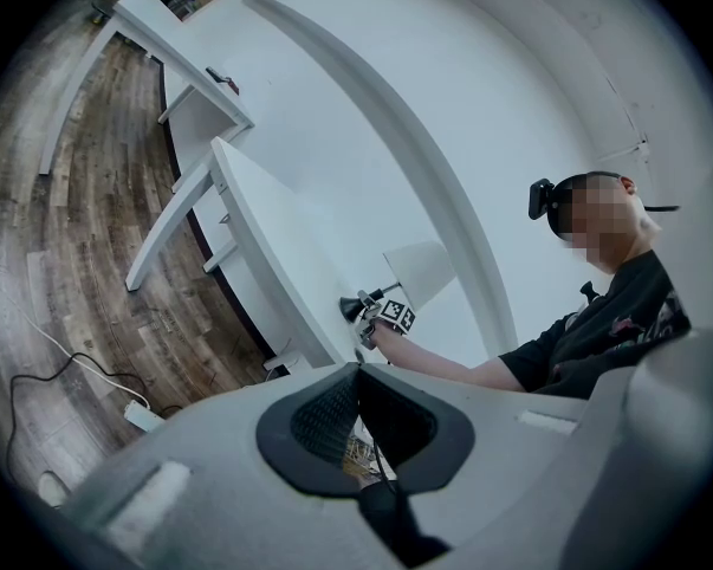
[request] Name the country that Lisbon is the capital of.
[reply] Lisbon is the capital of Portugal.
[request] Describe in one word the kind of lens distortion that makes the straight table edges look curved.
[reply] Fisheye
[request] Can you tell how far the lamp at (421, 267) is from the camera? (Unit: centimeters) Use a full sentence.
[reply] The z-distance from the camera to the lamp at (421, 267) is 51.9 centimeters.
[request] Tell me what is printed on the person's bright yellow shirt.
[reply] The shirt is black, not yellow.
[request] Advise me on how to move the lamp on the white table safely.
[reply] Grip it firmly by its stem or base rather than by the shade, and keep it upright.
